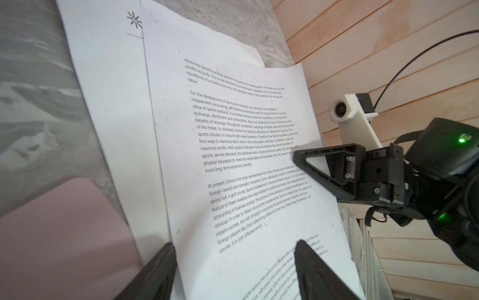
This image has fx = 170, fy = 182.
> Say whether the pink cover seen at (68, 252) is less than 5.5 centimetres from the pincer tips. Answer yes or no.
no
